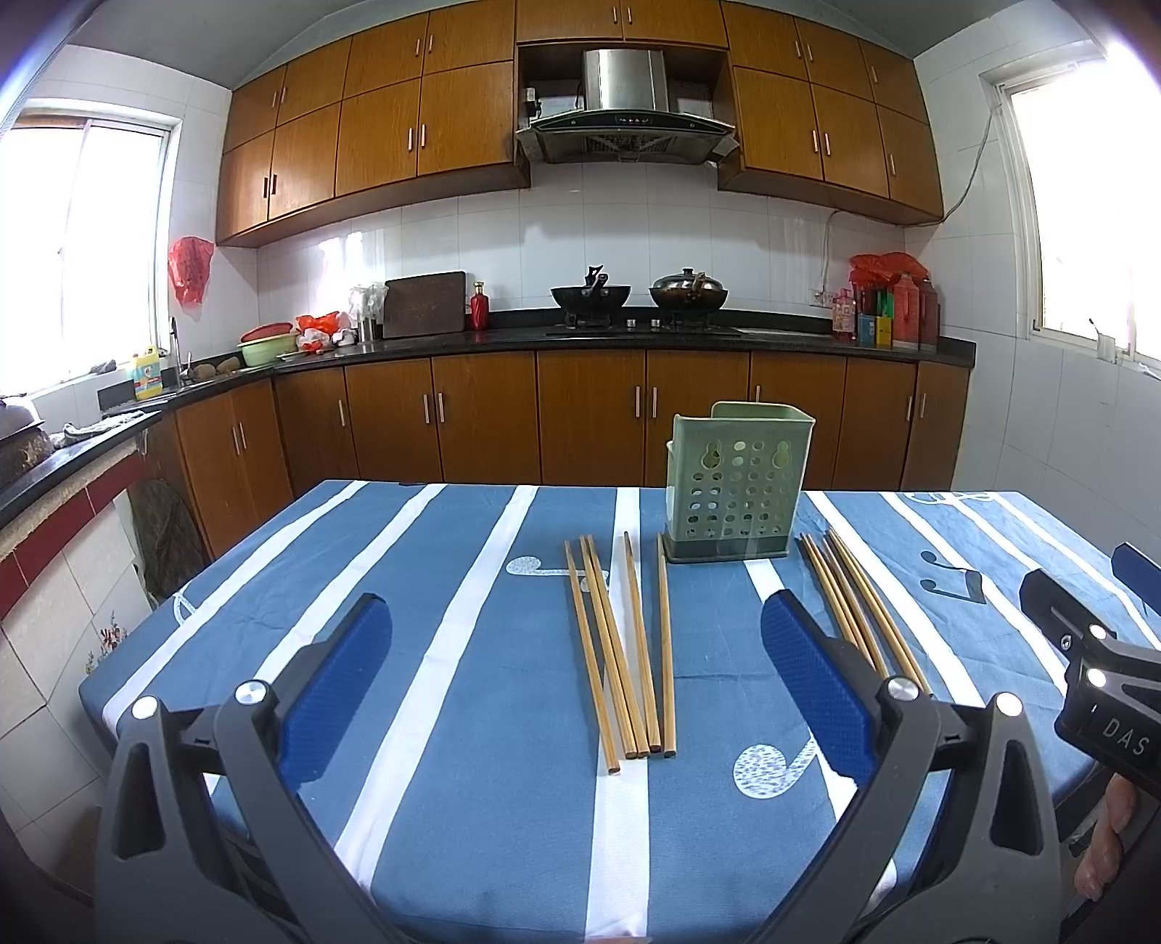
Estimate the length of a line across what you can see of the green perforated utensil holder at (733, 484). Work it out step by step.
Real size ≈ 15.6 cm
Opposite edges: (732, 560), (743, 401)
Size in the image = √((743 − 732)² + (560 − 401)²) = 159 px
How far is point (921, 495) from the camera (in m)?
0.53
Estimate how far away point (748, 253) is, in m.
1.81
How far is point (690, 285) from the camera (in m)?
1.55
